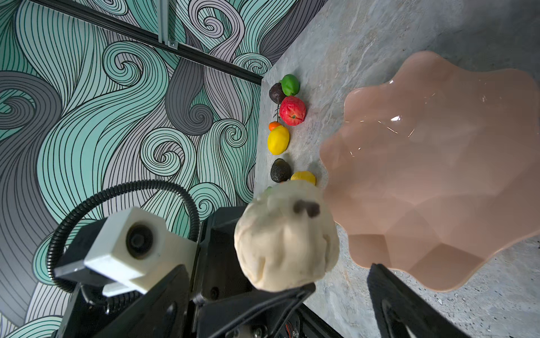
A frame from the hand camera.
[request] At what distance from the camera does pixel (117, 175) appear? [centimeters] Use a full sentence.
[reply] Pixel (117, 175) appears at a camera distance of 61.7 centimeters.
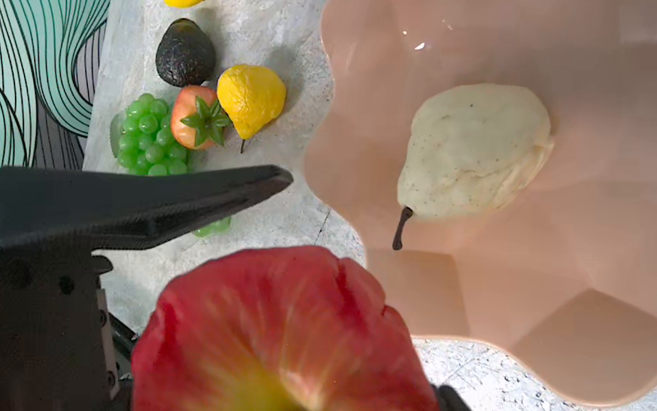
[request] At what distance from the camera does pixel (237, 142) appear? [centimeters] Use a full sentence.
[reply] Pixel (237, 142) appears at a camera distance of 43.4 centimeters.
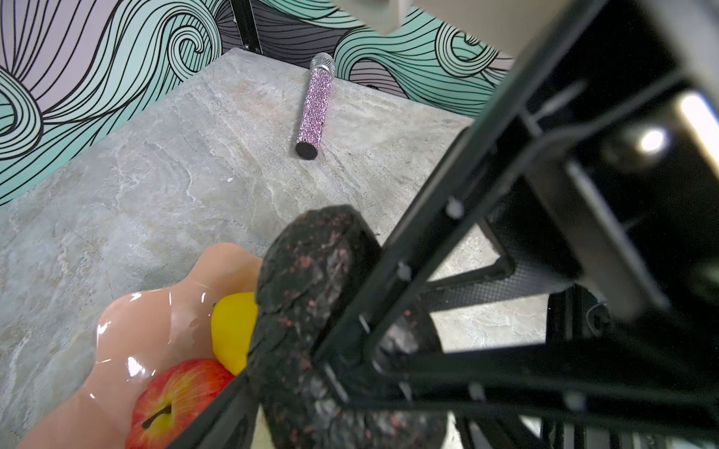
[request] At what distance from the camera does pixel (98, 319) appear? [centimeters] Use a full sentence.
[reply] Pixel (98, 319) appears at a camera distance of 27.7 centimeters.
